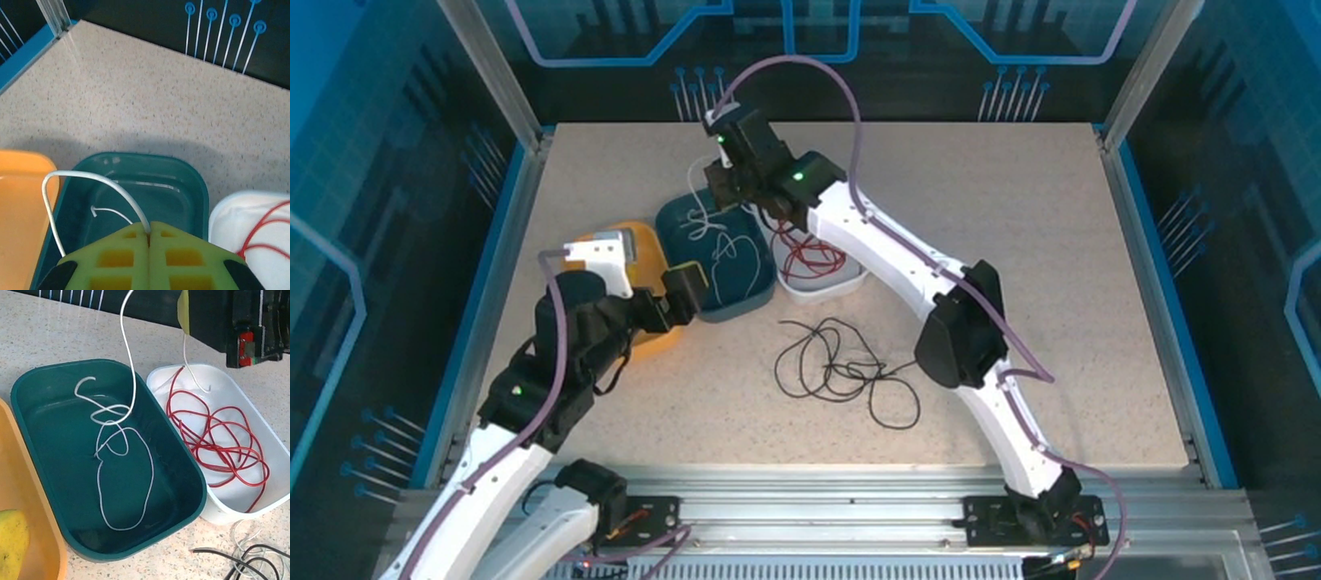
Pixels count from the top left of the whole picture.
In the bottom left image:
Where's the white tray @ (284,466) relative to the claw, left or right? Pretty sure it's right.
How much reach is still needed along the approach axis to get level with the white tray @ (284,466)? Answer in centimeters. About 28.6 centimeters.
